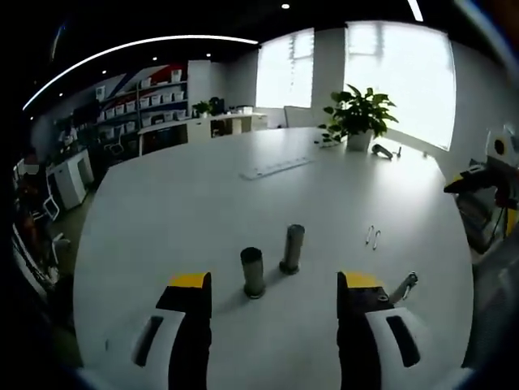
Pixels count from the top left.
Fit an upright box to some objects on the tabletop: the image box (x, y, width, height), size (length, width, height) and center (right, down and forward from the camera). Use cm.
black cylindrical object: [240, 247, 25, 52]; [2.2, 1.7, 6.4]; [-0.7, 8.1, 15.8] cm
black cylindrical object: [280, 224, 25, 51]; [1.9, 1.9, 6.4]; [3.6, 6.6, 18.4] cm

